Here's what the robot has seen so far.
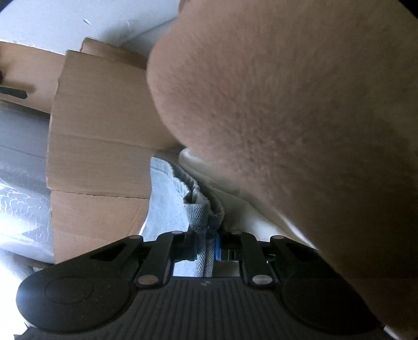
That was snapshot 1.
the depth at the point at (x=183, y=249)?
9.3 cm.
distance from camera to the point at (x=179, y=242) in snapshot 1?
9.3 cm.
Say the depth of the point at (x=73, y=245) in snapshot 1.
38.6 cm.
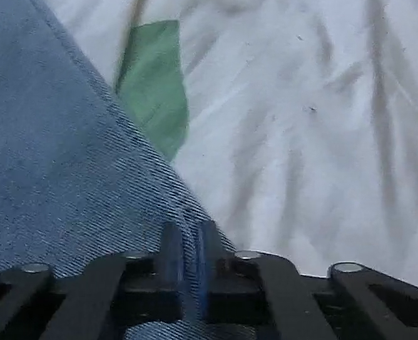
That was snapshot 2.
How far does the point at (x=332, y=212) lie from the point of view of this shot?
18.4 cm.
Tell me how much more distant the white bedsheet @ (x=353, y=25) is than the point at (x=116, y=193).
4.3 cm.
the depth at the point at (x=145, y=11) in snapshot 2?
22.1 cm.
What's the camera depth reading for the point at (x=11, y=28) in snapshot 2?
20.4 cm.
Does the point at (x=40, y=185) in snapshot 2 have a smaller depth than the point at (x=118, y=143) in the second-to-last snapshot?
Yes.
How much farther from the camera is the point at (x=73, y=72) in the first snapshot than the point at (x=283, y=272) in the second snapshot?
4.6 cm.
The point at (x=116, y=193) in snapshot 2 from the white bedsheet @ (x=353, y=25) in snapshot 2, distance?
14.3 cm.
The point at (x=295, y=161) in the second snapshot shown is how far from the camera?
19.2 cm.
